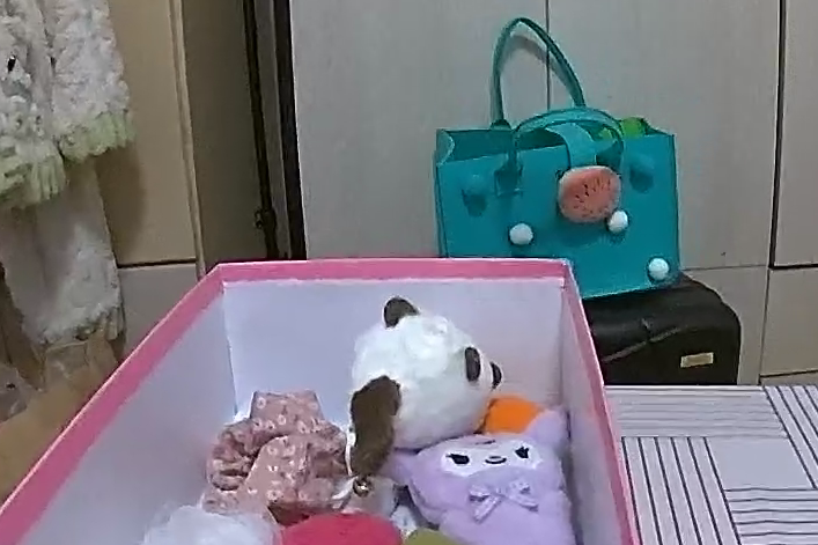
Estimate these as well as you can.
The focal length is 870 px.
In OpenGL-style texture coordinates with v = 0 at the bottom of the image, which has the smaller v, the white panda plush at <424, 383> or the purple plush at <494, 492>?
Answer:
the purple plush
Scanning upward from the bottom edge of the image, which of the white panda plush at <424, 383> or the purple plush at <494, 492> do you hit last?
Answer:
the white panda plush
